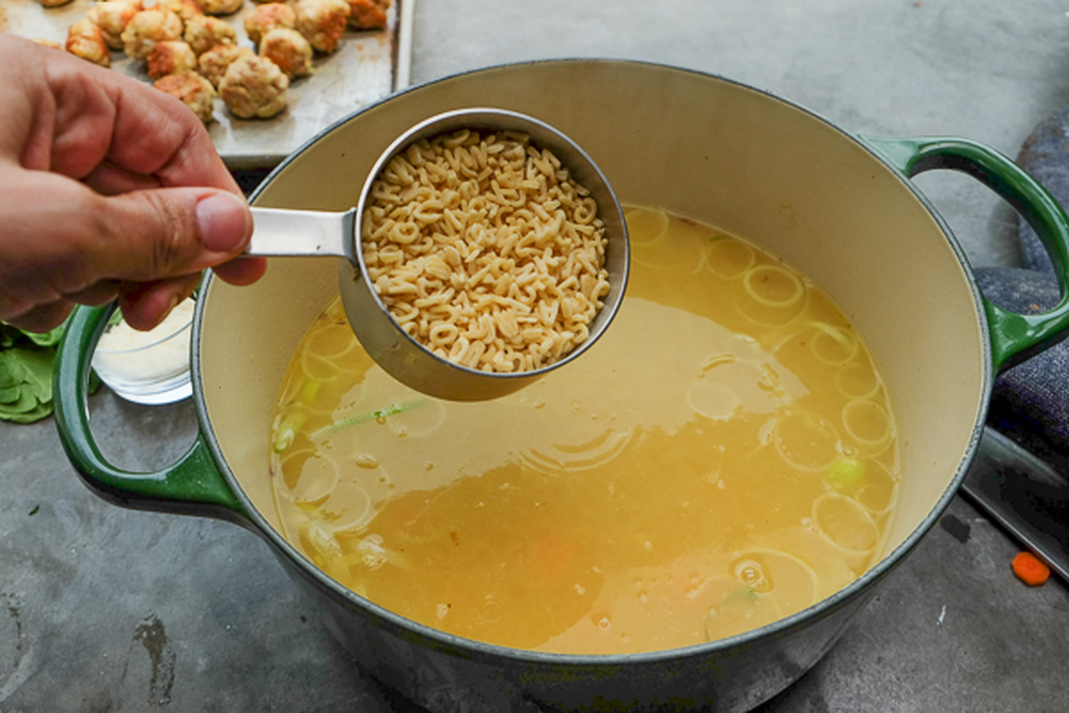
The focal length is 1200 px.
<question>Not the length, the width: how wide is the pot rim? No need to be exact.</question>
<answer>24 cm</answer>
<question>I'm curious how wide the chicken meatball @ x=253, y=88 is. No need to be exact.</question>
<answer>3 cm</answer>
